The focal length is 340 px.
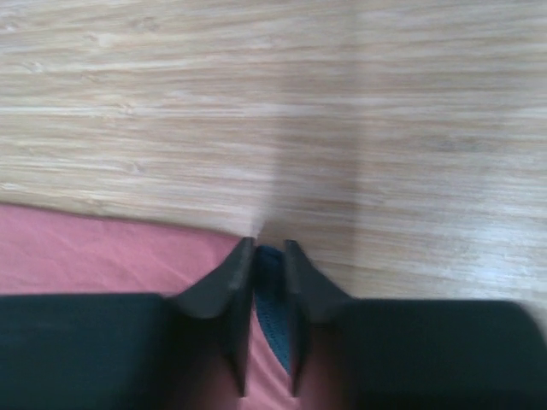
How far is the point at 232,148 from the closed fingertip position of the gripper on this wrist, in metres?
0.05

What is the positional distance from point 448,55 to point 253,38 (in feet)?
0.25

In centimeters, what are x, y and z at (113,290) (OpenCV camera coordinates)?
(-9.2, 4.9, 18.9)

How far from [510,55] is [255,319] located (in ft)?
0.48

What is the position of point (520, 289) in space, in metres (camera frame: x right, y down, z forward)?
(0.092, 0.032, 0.125)

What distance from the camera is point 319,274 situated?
96 mm

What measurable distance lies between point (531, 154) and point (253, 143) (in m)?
0.10

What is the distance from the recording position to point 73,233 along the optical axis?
190 mm

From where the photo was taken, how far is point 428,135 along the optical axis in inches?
4.92

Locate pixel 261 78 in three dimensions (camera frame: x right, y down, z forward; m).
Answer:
(-0.005, -0.053, 0.140)

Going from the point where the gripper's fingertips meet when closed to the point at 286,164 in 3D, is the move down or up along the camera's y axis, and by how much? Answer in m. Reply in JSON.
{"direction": "up", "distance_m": 0.035}

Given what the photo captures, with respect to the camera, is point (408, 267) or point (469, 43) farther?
point (408, 267)

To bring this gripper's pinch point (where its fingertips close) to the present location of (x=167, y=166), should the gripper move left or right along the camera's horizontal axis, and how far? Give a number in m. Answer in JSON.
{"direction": "left", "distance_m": 0.049}

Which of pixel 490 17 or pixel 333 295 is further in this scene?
pixel 490 17

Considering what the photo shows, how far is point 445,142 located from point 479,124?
0.01 meters

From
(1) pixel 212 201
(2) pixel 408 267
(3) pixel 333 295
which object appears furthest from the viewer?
(1) pixel 212 201

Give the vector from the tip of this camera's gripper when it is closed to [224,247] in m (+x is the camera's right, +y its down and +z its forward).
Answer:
(-0.021, 0.003, 0.012)

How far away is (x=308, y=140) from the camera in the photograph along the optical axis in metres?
0.14

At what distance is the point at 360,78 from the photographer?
0.13m

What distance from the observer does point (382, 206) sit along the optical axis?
13.5cm

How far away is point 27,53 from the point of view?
176mm

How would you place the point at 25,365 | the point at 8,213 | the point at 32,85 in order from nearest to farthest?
the point at 25,365
the point at 32,85
the point at 8,213

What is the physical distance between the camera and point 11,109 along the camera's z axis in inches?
7.38

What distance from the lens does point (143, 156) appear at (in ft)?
0.54

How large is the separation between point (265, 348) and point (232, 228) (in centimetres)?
6.2

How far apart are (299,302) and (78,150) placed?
16.0cm

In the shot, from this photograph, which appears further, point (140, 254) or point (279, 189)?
point (140, 254)
